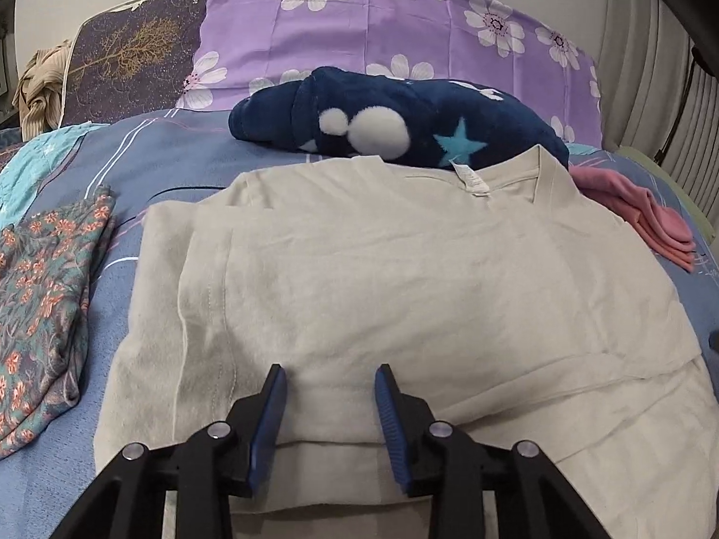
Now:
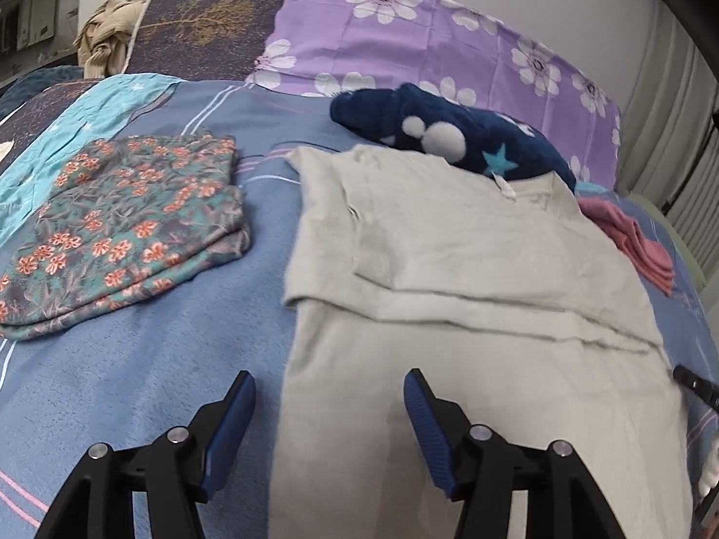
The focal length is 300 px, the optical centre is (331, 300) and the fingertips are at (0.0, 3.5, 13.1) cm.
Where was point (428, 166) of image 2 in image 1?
[351, 179]
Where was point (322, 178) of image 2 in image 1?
[154, 265]
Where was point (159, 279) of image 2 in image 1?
[23, 429]
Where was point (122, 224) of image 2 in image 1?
[6, 349]
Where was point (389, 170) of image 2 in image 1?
[283, 204]
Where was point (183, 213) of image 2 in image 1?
[33, 341]
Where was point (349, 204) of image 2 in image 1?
[179, 312]
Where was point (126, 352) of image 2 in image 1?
[22, 500]
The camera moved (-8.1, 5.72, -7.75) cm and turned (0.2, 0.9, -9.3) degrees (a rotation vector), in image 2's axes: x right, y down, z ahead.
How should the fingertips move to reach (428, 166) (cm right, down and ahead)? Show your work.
Match in image 1: (351, 179)
Lens distortion: too large to triangulate
Estimated depth ≈ 29.5 cm
Right of the camera ≈ 10.6 cm
Down from the camera ≈ -14.7 cm
Offset = (right, down, depth) − fingertips = (10.6, -14.7, 29.5) − (0.0, 3.5, 13.1) = (10.6, -18.2, 16.4) cm
Between the fingers? no
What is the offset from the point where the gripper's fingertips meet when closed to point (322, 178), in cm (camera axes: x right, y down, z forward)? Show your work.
Match in image 1: (154, 265)
Lens distortion: too large to triangulate
Estimated depth ≈ 21.3 cm
Right of the camera ≈ -0.7 cm
Down from the camera ≈ -9.2 cm
Offset = (right, down, depth) − fingertips = (-0.7, -9.2, 21.3) − (0.0, 3.5, 13.1) = (-0.7, -12.7, 8.2) cm
Between the fingers? no
